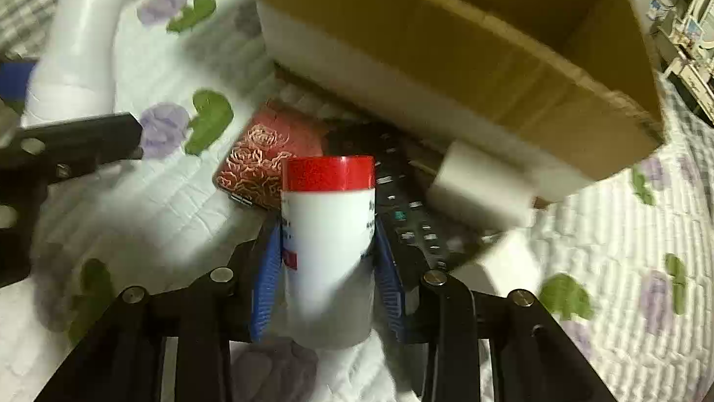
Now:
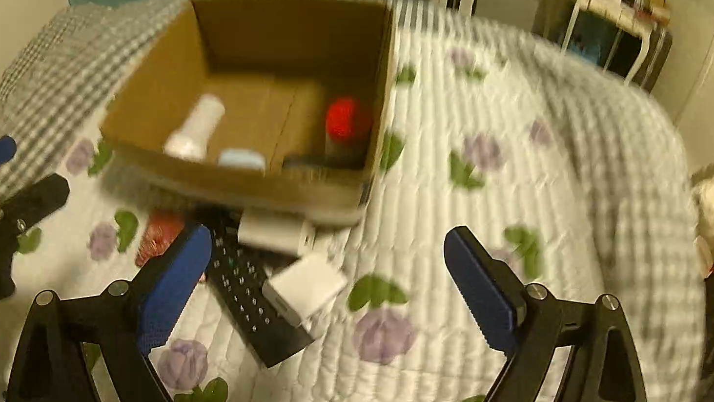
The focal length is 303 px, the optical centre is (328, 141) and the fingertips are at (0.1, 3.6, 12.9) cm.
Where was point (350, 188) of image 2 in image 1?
[639, 140]
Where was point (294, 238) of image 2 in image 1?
[521, 199]
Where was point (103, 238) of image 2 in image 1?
[164, 125]
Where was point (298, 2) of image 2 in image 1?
out of view
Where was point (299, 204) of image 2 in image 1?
[538, 153]
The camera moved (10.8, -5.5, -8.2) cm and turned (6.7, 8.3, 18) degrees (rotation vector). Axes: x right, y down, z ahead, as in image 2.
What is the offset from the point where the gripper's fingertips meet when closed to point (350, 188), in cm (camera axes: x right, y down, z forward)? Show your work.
Same point in image 1: (639, 140)
Lens distortion: too large to triangulate
Depth: about 17.9 cm
Right of the camera = (x - centre x) * depth / focal length = (350 - 328) * 17.9 / 303 = 1.3 cm
Down from the camera = (y - centre y) * depth / focal length = (188 - 141) * 17.9 / 303 = 2.8 cm
From the fingertips = (right, down, depth) - fingertips = (1.3, 2.8, 17.9) - (0.1, 3.6, 12.9) = (1.2, -0.8, 5.0) cm
Would closing now pinch that exact spot? no
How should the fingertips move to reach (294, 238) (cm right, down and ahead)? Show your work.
Same point in image 1: (521, 199)
Lens distortion: too large to triangulate
Depth: about 21.4 cm
Right of the camera: about -2.5 cm
Down from the camera: about 7.1 cm
From the fingertips = (right, down, depth) - fingertips = (-2.5, 7.1, 21.4) - (0.1, 3.6, 12.9) = (-2.6, 3.5, 8.5) cm
Would closing now pinch that exact spot? no
